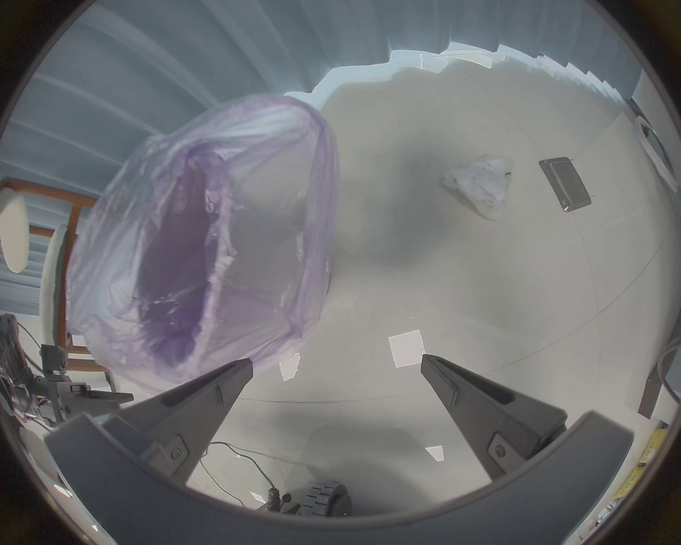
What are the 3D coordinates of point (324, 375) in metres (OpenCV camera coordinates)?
(-0.030, 0.193, 0.318)

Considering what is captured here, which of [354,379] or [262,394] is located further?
[262,394]

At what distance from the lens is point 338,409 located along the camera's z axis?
30.0 centimetres

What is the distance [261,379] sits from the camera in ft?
1.18

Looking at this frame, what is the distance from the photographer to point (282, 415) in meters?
0.34

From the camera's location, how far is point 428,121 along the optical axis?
300mm

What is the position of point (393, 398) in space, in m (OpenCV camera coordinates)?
(0.094, 0.219, 0.272)

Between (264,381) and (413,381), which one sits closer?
(413,381)

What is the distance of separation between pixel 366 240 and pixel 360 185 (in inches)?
4.42

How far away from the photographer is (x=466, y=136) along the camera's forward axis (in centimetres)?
27.2

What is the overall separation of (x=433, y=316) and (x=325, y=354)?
0.20 metres

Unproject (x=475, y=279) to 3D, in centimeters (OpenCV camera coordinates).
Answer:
(21.9, 1.0, 25.5)

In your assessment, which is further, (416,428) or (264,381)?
(264,381)

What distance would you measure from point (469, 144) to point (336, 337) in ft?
1.50

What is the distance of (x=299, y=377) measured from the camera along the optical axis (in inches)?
13.11

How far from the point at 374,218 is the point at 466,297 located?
206 mm

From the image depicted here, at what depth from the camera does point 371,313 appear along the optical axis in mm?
304

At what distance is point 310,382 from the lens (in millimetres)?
325

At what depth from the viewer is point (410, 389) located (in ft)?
0.87

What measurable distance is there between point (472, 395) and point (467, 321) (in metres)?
0.26

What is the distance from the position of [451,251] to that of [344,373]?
280mm
